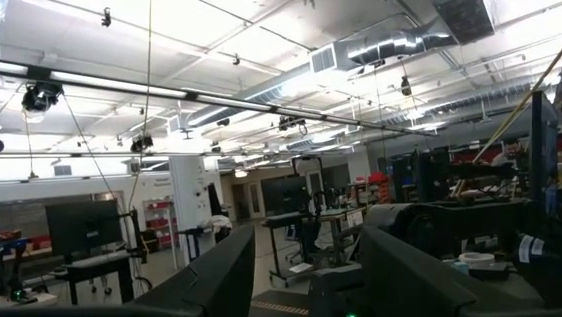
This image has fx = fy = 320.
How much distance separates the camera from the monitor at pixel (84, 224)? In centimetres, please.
278.3 centimetres
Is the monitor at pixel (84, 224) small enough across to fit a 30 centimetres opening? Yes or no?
no
